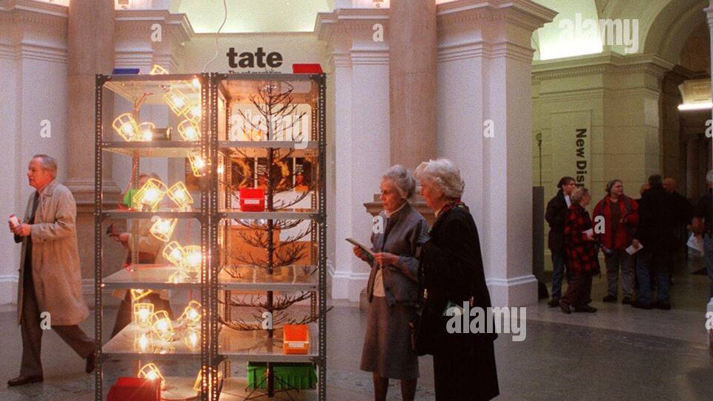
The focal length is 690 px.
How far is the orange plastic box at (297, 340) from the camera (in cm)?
409.4
